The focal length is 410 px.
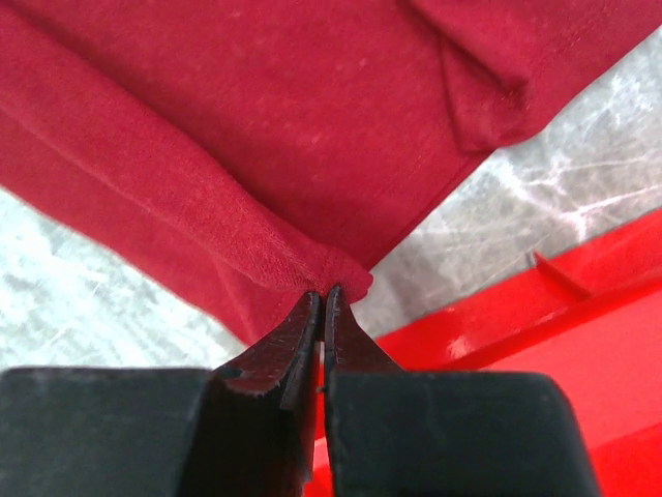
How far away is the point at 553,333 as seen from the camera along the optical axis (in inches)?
6.13

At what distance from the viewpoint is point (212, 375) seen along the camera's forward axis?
3.5 cm

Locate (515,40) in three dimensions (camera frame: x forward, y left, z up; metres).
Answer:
(0.175, -0.077, 0.089)

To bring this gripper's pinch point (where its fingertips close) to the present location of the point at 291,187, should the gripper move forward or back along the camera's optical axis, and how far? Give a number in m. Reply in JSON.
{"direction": "forward", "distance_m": 0.054}

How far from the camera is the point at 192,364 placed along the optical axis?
0.241 metres

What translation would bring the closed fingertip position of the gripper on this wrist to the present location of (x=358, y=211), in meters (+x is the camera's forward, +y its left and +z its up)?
(0.061, -0.015, 0.036)

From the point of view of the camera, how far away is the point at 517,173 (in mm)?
208

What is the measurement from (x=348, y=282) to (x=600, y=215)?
153 mm

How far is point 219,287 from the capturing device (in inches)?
8.60

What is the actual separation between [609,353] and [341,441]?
17.4cm

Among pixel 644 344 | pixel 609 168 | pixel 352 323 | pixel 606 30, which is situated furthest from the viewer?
pixel 609 168

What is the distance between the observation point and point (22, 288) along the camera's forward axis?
21.8cm

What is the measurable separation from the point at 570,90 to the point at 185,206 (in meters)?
0.182

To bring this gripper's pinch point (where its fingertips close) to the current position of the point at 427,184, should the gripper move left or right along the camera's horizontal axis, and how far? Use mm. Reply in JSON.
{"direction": "right", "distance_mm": 50}

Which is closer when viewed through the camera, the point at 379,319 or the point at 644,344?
the point at 644,344

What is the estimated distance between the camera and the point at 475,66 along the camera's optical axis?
0.599 ft

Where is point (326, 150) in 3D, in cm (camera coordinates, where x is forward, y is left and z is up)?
(19.7, 0.6, 4.6)

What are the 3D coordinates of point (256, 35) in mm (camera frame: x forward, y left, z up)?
(177, 36, 92)

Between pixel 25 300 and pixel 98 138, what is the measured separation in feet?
0.378

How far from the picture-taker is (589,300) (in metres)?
0.159

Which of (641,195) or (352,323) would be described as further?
(641,195)

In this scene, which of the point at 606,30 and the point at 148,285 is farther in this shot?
the point at 148,285

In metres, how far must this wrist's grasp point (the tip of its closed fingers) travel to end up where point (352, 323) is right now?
0.043

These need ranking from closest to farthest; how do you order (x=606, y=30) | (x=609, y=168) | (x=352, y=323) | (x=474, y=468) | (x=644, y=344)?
(x=474, y=468), (x=352, y=323), (x=644, y=344), (x=606, y=30), (x=609, y=168)

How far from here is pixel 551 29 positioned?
0.180m

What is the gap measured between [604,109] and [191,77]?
19.8 centimetres

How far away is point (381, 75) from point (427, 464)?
184mm
